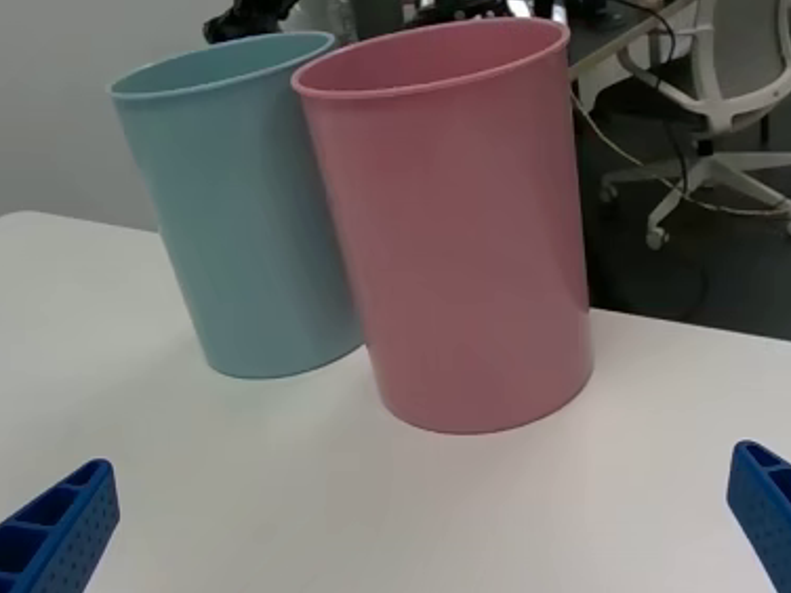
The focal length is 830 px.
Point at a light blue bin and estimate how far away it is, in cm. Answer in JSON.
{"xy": [228, 167], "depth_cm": 54.4}
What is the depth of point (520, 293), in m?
0.474
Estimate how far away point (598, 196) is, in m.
2.912
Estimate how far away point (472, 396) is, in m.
0.498
